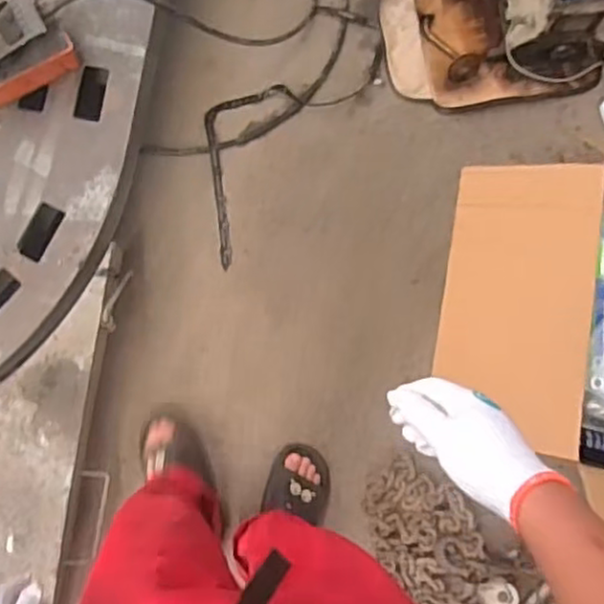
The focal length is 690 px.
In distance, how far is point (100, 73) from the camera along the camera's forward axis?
1.28m

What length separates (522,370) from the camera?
1137 mm

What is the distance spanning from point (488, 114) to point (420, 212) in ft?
0.93

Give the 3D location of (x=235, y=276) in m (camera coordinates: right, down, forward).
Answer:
(-0.140, -0.056, 1.439)

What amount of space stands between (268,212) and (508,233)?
1.689 feet

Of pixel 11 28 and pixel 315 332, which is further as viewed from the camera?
pixel 315 332

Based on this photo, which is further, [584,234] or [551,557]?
[584,234]

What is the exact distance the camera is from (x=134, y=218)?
1.41 meters

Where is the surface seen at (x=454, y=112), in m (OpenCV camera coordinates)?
(0.335, -0.420, 1.512)

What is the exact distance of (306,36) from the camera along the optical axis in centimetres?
147.8

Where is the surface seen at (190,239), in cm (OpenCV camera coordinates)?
(-23.4, -13.2, 143.0)

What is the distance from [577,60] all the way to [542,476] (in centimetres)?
125.0

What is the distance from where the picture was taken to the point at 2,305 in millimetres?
1234

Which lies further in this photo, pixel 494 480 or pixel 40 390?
pixel 40 390

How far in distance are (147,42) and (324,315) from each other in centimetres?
64.4

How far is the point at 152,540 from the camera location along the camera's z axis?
2.556 feet

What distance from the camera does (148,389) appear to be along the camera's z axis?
139.7 centimetres

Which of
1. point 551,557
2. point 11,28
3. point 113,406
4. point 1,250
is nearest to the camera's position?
point 551,557

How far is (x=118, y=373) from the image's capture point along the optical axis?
1396 mm

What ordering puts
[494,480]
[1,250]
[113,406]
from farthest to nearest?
[113,406], [1,250], [494,480]

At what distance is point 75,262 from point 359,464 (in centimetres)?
67.8

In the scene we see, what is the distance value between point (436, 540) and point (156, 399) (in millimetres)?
608

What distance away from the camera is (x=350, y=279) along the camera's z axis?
1440 mm
